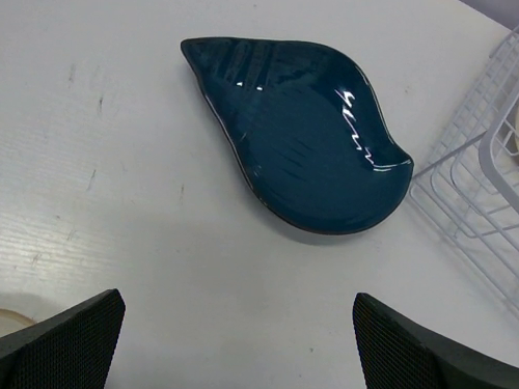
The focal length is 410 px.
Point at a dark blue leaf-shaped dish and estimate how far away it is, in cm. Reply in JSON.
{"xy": [293, 104], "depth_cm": 33.8}
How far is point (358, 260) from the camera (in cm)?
35.6
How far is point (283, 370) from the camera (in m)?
0.317
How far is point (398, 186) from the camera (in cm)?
34.7
